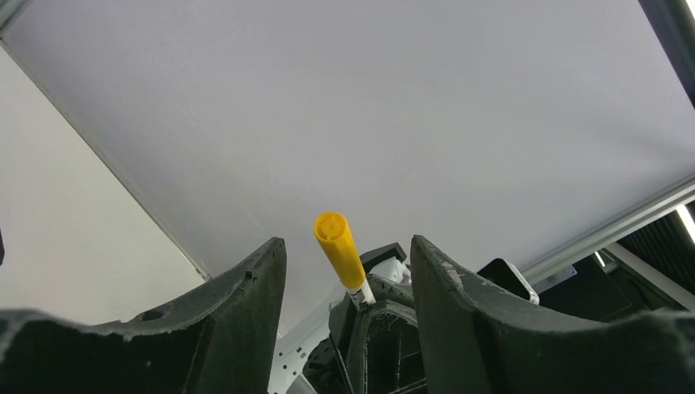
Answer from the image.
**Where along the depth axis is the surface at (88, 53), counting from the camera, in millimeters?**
706 mm

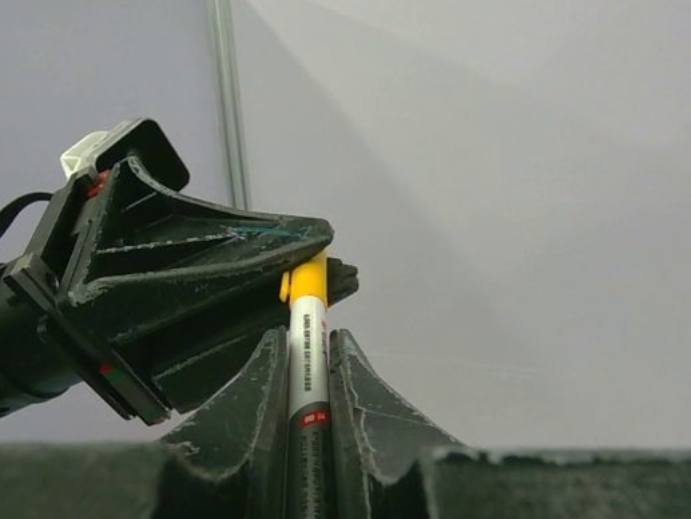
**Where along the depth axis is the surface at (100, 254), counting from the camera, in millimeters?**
185 mm

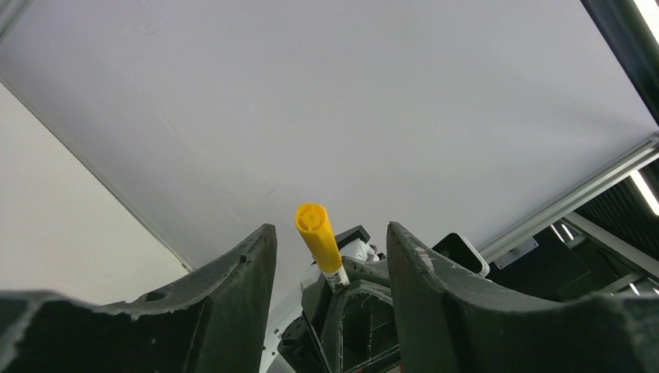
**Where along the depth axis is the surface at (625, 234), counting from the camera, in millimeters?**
3974 mm

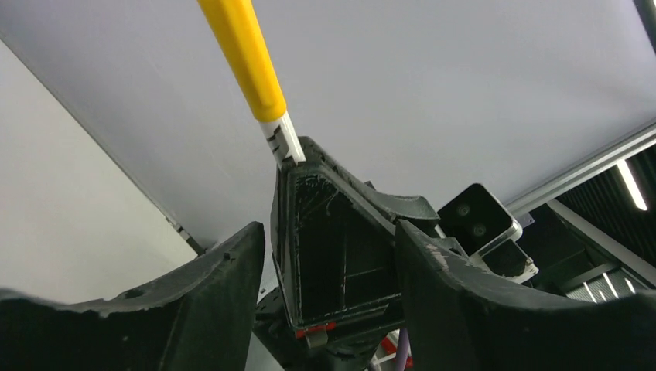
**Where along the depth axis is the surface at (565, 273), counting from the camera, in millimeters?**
4374 mm

